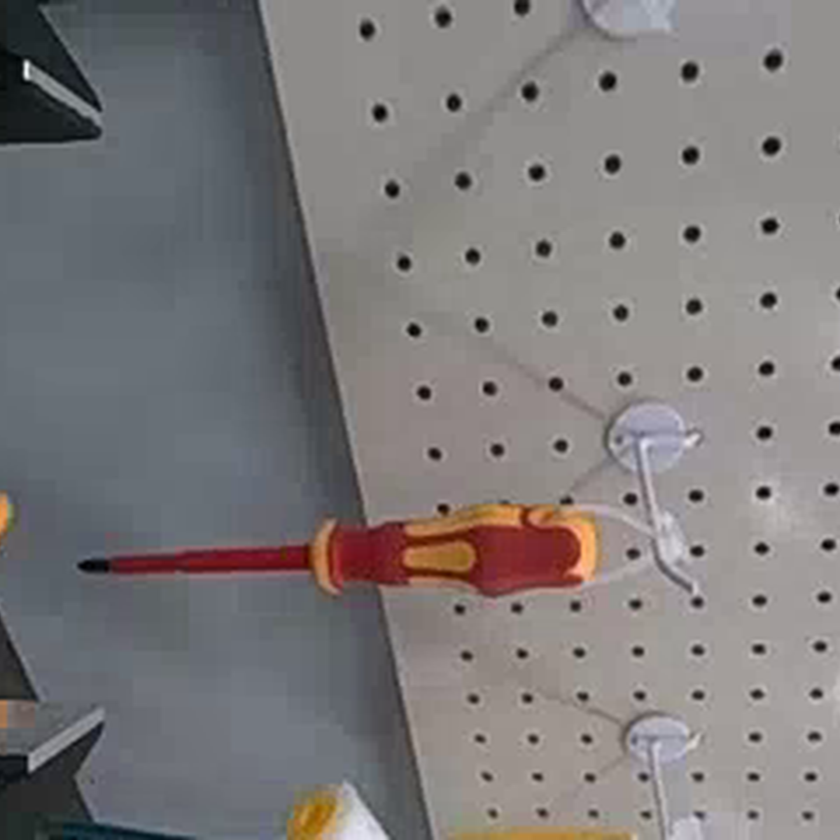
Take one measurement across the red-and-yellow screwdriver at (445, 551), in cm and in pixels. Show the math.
Actual span ≈ 15.6 cm
Endpoints: (183, 551), (596, 551)
Apparent span = 596 - 183 = 413 px
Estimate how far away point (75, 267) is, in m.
0.364
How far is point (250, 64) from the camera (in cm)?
31.5
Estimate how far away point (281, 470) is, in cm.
39.5
